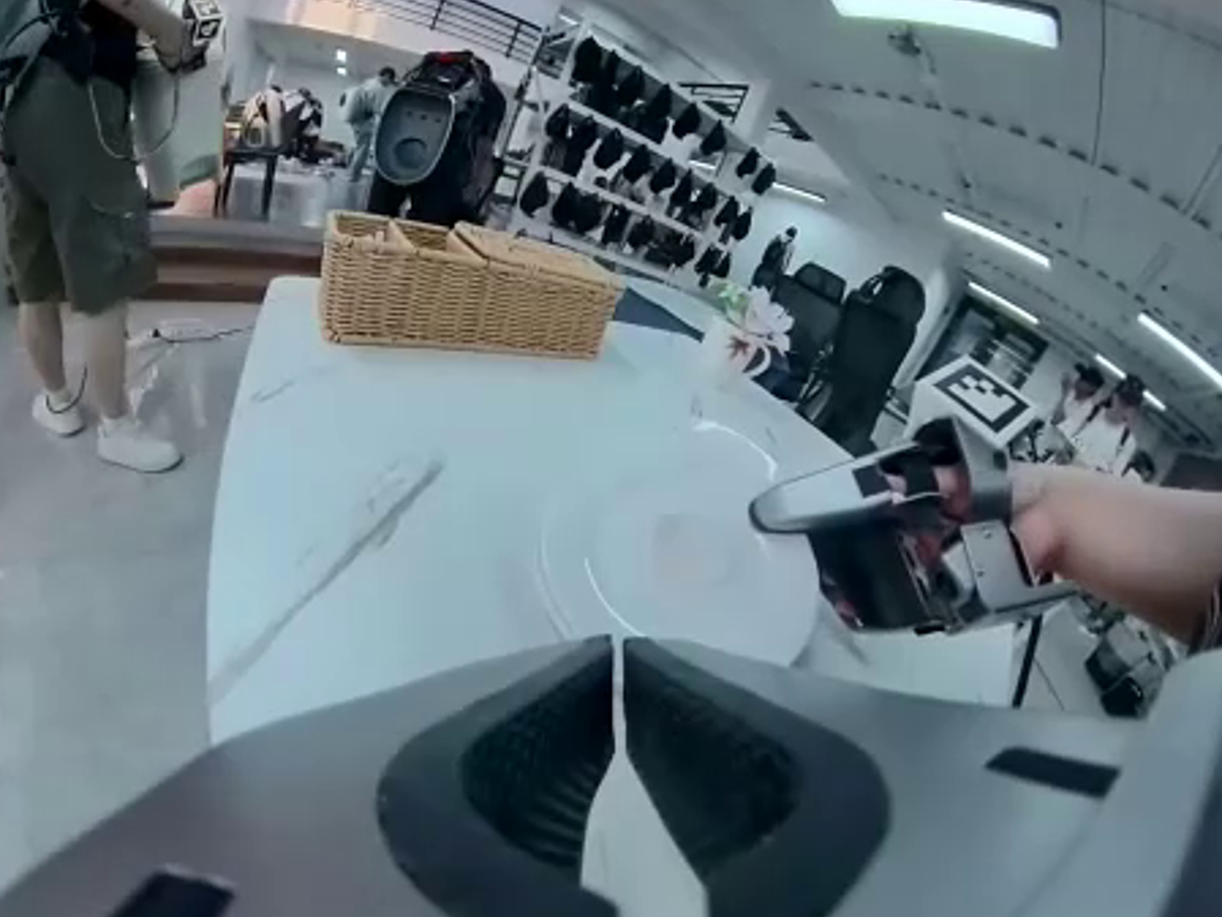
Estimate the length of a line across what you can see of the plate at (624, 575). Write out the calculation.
Physical size ≈ 15.9 cm
Edge pixels: (545, 519), (810, 550)
Apparent size = √((810 - 545)² + (550 - 519)²) = 267 px
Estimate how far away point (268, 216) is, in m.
2.233
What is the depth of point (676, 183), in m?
2.695
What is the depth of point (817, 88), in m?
2.941
